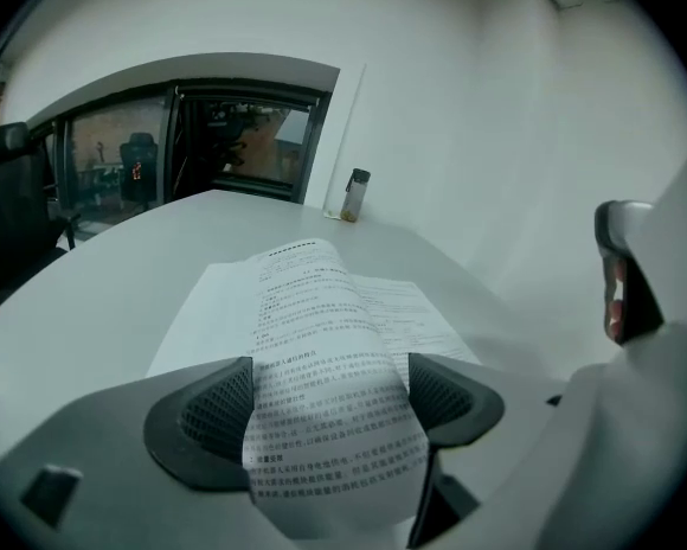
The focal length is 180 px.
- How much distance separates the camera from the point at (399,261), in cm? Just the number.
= 43.5
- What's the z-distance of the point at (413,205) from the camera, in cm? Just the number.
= 83.6
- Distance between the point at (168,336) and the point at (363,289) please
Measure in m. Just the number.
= 0.239
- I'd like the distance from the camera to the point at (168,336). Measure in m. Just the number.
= 0.114
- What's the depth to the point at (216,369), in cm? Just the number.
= 5.9
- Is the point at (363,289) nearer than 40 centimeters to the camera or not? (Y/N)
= Y
